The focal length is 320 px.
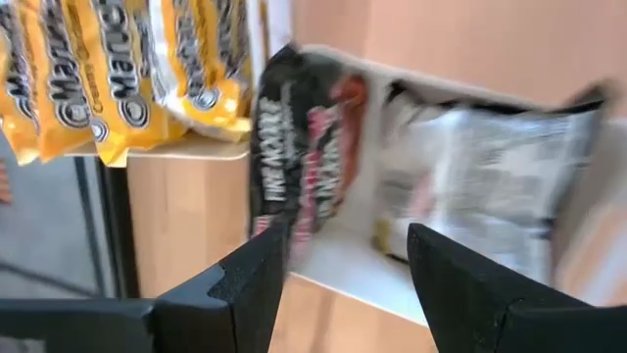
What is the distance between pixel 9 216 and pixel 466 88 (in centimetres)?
204.7

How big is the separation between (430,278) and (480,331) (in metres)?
0.022

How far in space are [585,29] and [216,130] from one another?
233 mm

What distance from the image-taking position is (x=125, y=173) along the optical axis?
339mm

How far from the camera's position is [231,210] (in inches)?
12.15

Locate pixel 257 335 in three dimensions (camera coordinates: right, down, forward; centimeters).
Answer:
(-1.4, 3.6, 7.4)

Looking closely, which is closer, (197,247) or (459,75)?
(459,75)

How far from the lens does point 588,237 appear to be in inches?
8.81

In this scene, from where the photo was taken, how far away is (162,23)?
0.532 ft

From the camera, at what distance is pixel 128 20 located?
17.9cm

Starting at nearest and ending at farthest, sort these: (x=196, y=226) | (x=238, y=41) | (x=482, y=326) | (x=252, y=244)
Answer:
(x=482, y=326) → (x=252, y=244) → (x=238, y=41) → (x=196, y=226)

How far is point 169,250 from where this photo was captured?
346 mm

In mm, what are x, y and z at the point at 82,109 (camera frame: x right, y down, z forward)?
(-142, -43, 191)

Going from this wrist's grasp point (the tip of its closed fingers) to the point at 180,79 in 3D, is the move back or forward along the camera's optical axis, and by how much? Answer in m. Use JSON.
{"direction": "forward", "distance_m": 0.063}

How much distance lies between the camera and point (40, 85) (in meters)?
0.191

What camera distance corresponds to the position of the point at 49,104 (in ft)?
0.636

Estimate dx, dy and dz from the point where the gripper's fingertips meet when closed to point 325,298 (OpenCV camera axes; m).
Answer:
(-0.001, 0.094, 0.192)

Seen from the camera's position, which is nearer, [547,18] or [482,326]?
[482,326]

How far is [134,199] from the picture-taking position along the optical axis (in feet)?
1.130

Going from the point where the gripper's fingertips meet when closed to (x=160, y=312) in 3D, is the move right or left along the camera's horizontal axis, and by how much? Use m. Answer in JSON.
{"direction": "left", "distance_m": 0.028}

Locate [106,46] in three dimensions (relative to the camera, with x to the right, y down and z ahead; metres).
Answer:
(-0.120, -0.076, 0.179)

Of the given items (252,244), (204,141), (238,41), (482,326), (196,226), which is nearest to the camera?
(482,326)

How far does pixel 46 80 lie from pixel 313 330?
0.293m

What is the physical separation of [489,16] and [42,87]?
0.285 meters

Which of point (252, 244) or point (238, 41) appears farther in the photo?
point (238, 41)

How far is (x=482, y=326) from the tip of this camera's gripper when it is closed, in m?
0.052

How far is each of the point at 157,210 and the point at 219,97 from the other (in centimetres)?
21.6
